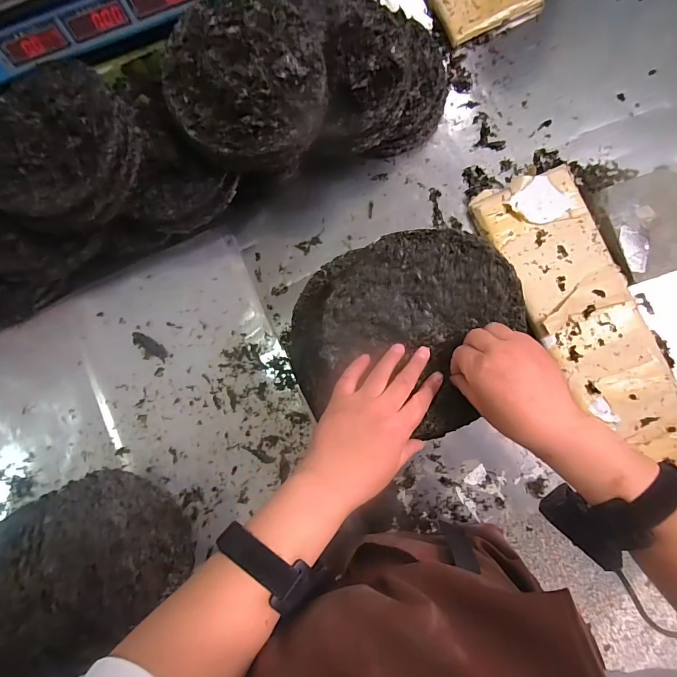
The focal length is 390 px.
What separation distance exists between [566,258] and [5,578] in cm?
77.9

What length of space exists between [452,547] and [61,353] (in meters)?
0.617

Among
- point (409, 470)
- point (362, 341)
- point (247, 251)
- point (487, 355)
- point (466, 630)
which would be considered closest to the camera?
point (466, 630)

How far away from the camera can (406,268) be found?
0.378 meters

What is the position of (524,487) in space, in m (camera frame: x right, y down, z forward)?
(0.276, 0.221, 0.550)

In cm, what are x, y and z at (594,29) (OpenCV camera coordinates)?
(41.3, -49.4, 62.7)

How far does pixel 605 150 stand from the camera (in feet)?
1.977

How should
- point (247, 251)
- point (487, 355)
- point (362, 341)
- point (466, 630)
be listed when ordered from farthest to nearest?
point (247, 251) > point (362, 341) > point (487, 355) > point (466, 630)

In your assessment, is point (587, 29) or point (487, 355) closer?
point (487, 355)

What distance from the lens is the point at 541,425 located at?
0.299 m

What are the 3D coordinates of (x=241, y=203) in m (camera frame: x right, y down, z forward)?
(-0.154, -0.217, 0.661)

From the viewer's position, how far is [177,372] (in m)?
0.608

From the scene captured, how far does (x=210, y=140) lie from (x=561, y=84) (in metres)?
0.552

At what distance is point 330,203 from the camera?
0.637 m

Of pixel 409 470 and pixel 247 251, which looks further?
pixel 247 251

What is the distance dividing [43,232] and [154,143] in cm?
17.7

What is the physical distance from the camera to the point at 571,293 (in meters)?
0.558

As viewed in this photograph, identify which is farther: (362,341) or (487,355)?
(362,341)

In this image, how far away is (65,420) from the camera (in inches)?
24.14

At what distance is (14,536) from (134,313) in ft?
1.036

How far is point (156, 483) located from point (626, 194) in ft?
2.645

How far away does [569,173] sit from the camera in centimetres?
59.2

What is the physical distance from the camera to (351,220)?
0.626 m
